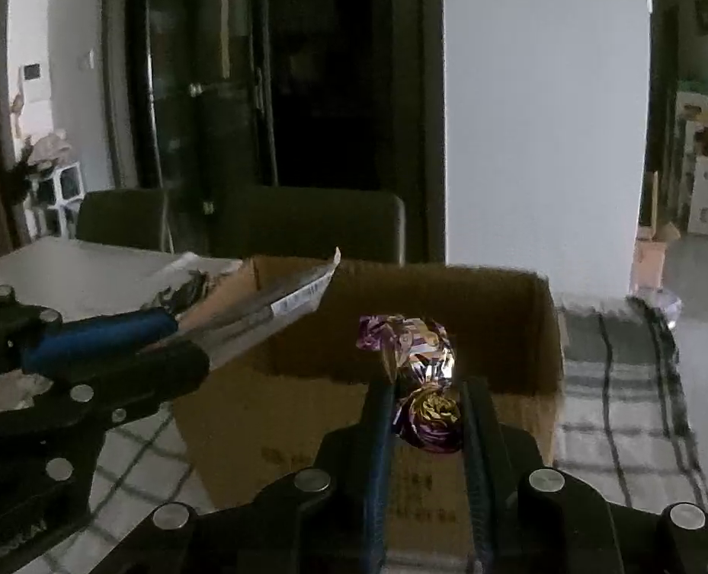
Question: Give the 3D distance separating pixel x=561, y=104 and pixel x=514, y=180. Give it in meters. Answer in a sentence.
Answer: The distance of pixel x=561, y=104 from pixel x=514, y=180 is about 0.27 meters.

Question: Which one is deeper in the image, pixel x=500, y=161 or pixel x=396, y=208? Answer in a sentence.
Answer: As for pixel x=396, y=208 and pixel x=500, y=161, the farther away is pixel x=500, y=161.

Question: Please report the distance between the lens and pixel x=561, y=104. Give it in meters. Answer in a sentence.
Answer: The scene depth at pixel x=561, y=104 is 1.15 meters.

Question: camera to pixel x=514, y=180 distance pls
Give it in meters. Answer in a sentence.
Answer: Looking through the camera, pixel x=514, y=180 is about 1.29 meters away.

Question: Taking depth into account, what's the distance between pixel x=467, y=148 and pixel x=396, y=208, in meters? Answer in a sentence.
Answer: Pixel x=396, y=208 lies at a distance from pixel x=467, y=148 of about 0.67 meters.

Question: How far is pixel x=264, y=72 to pixel x=53, y=430, in meters? Tell me briefly.
Answer: Straight-line distance, pixel x=264, y=72 to pixel x=53, y=430: 1.72 meters.

Question: From this vantage point, how far off is pixel x=467, y=148, in meters? Answer in a sentence.
Answer: The picture puts pixel x=467, y=148 at a depth of 1.31 meters.

